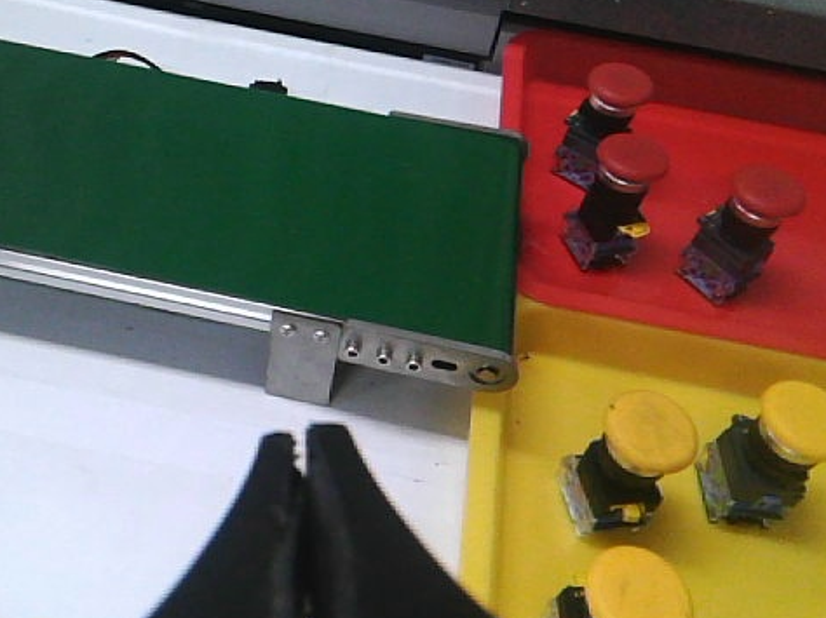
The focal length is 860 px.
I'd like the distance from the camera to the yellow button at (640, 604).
About 307 millimetres
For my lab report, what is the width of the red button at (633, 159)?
About 37 millimetres
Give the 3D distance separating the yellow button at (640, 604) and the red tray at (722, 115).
About 418 millimetres
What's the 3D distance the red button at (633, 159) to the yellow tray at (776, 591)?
About 218 millimetres
